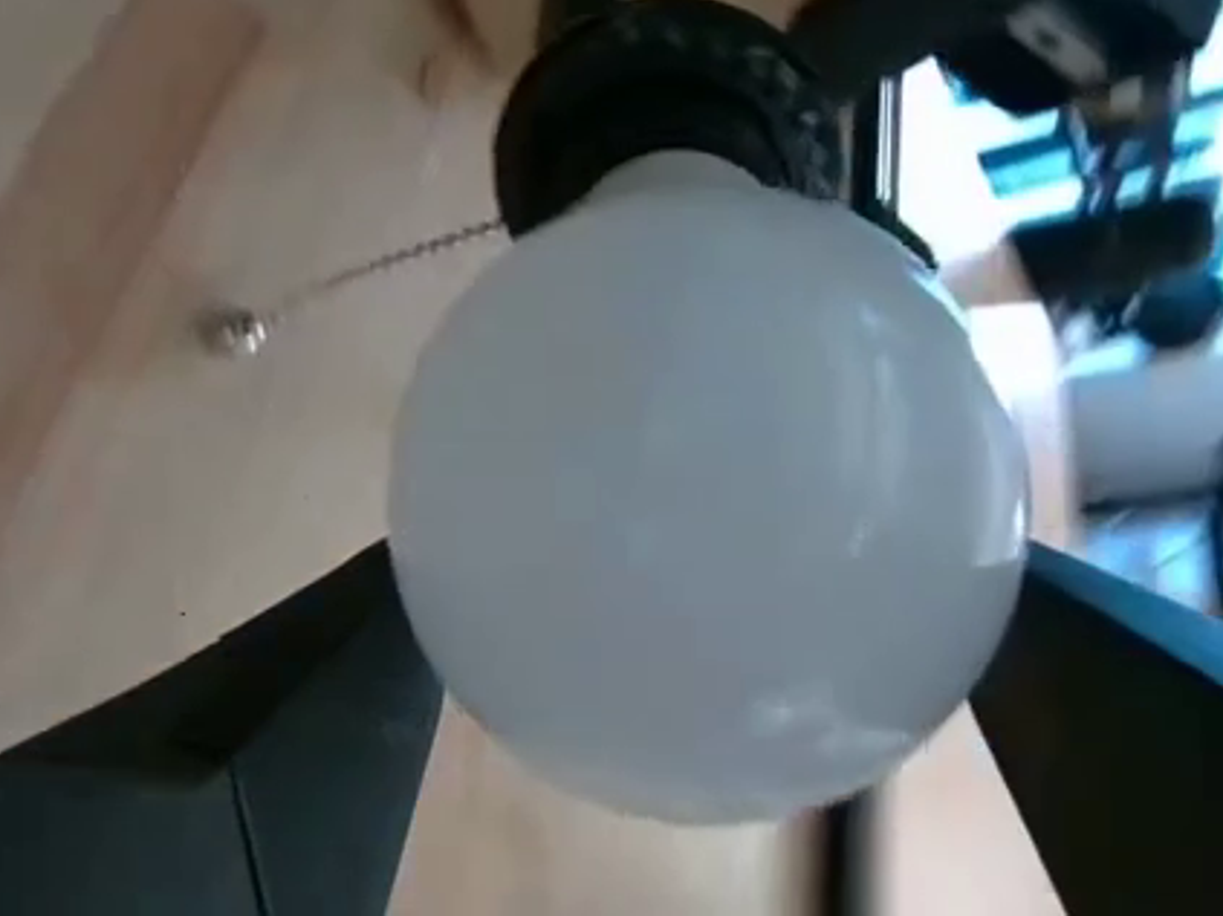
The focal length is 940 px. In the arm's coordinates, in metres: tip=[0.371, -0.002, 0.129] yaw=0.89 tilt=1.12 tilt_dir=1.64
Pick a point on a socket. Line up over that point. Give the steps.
Socket: pixel (660, 91)
Where the gripper would land: (66, 612)
Error right in the picture ~ 0.011 m
Error up in the picture ~ 0.074 m
Picture right, in the arm's axes = (cos(yaw), sin(yaw)) = (cos(0.89), sin(0.89)) = (0.629, 0.777)
Picture up, in the arm's axes = (-sin(yaw), cos(yaw)) = (-0.777, 0.629)
Move = error right * picture right + error up * picture up = 0.011 * (0.629, 0.777) + 0.074 * (-0.777, 0.629) = (-0.051, 0.055) m
Target = tip + move = (0.371, -0.002) + (-0.051, 0.055) = (0.320, 0.053) m
Distance to move = sqrt((-0.051)**2 + 0.055**2) = 0.075 m
Lined up before moving (within 0.02 m)? 0.075 >= 0.02, so no
